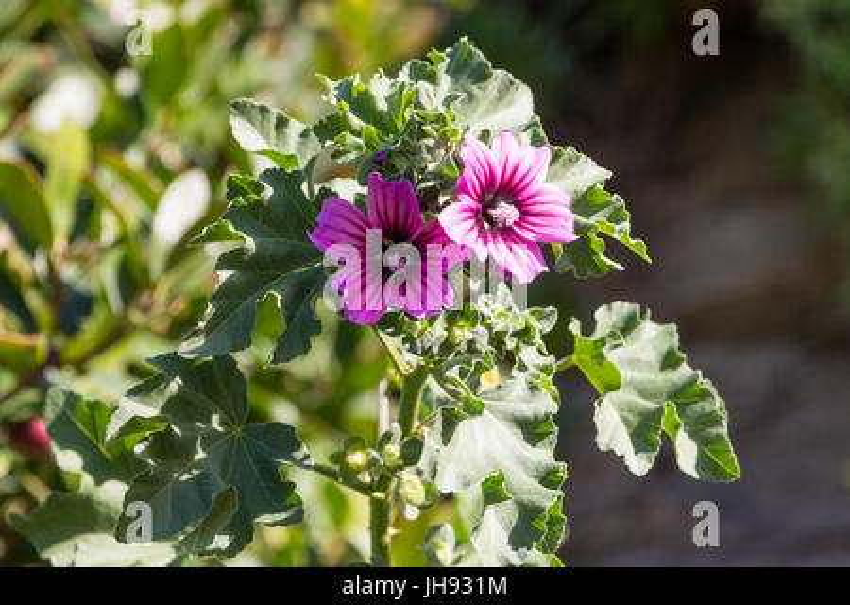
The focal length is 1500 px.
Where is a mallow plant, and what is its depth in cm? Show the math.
Pixel: (441, 318)
Opposite edges: (21, 522), (628, 222)
Apparent size = √((628 − 21)² + (522 − 222)²) = 677 px
Actual size ≈ 19.7 cm
Depth = focal length × actual size ÷ apparent size = 1500 × 19.7 ÷ 677 = 43.6 cm
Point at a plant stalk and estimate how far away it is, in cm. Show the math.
Pixel: (388, 484)
Opposite edges: (373, 564), (418, 365)
Apparent size = √((418 − 373)² + (564 − 365)²) = 204 px
Actual size ≈ 6.5 cm
Depth = focal length × actual size ÷ apparent size = 1500 × 6.5 ÷ 204 = 47.8 cm
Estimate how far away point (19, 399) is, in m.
0.625
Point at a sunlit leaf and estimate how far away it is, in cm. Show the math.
Pixel: (652, 396)
Opposite edges: (595, 312), (718, 479)
Apparent size = √((718 − 595)² + (479 − 312)²) = 207 px
Actual size ≈ 6.4 cm
Depth = focal length × actual size ÷ apparent size = 1500 × 6.4 ÷ 207 = 46.4 cm
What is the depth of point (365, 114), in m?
0.432
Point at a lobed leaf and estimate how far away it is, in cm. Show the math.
Pixel: (208, 454)
Opposite edges: (152, 360), (252, 535)
Apparent size = √((252 − 152)² + (535 − 360)²) = 202 px
Actual size ≈ 6.0 cm
Depth = focal length × actual size ÷ apparent size = 1500 × 6.0 ÷ 202 = 44.6 cm
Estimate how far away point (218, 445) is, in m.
0.455
